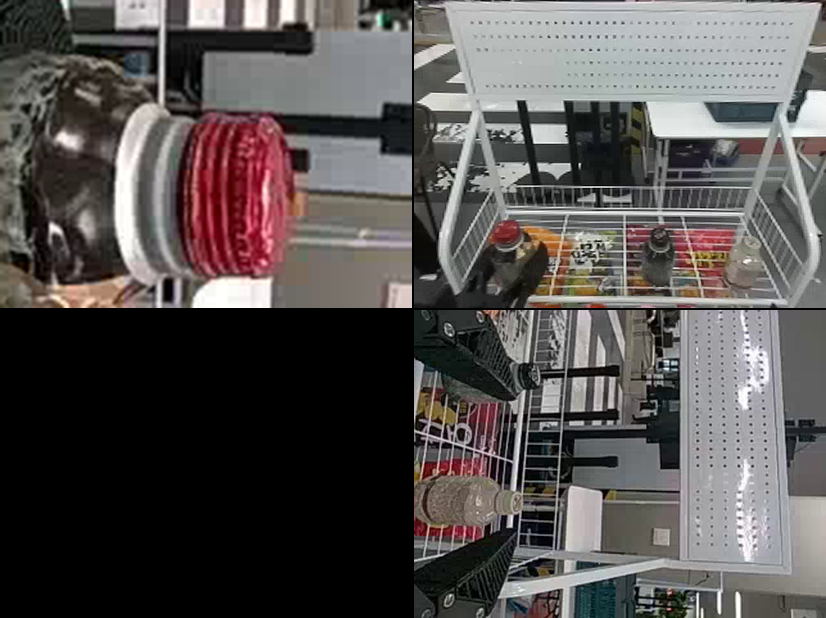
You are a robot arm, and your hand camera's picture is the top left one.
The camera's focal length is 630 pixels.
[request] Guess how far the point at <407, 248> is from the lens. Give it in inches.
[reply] 78.5 inches
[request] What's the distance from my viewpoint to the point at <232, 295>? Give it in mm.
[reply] 1374 millimetres
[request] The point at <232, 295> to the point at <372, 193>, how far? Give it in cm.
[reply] 88.0 centimetres
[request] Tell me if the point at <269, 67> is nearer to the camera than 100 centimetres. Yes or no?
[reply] no
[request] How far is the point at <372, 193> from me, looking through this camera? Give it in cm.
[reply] 206.9 centimetres
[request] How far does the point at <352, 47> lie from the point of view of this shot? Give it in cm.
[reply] 204.8 centimetres
